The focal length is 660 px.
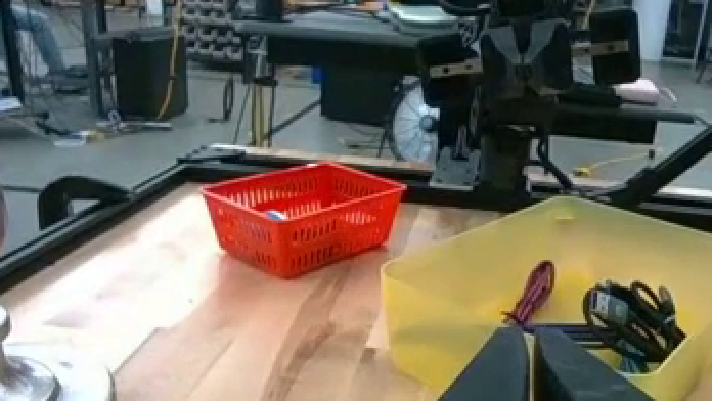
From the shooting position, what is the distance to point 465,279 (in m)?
0.49

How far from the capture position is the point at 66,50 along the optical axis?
449.5cm

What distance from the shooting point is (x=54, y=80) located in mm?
4315

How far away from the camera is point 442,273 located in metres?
0.47

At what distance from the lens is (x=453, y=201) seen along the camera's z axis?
2.467 feet

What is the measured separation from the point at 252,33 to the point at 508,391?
1.17 meters

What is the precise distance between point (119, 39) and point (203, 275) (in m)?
3.62

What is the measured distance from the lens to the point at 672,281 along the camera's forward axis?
49.7cm

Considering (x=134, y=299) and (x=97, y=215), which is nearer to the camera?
(x=134, y=299)

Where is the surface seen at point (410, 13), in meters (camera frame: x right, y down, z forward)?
(0.106, -0.350, 1.265)

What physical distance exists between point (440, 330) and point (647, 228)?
230 mm

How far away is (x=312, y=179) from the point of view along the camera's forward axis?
0.68 m

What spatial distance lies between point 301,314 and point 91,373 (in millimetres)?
170

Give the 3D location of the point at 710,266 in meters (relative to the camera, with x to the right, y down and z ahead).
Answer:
(0.274, 0.051, 0.473)

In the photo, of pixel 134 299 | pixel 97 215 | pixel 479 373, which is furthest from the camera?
pixel 97 215

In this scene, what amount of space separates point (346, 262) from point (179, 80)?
3610mm

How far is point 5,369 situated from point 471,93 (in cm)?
51.6

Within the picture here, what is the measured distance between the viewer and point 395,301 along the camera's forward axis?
0.42 meters

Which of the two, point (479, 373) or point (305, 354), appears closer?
point (479, 373)

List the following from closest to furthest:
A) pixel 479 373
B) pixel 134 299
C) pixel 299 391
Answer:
1. pixel 479 373
2. pixel 299 391
3. pixel 134 299

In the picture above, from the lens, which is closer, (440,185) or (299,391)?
(299,391)

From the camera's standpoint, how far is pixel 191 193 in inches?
29.30

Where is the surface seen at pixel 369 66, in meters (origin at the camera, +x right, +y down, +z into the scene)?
(0.026, -0.218, 1.113)
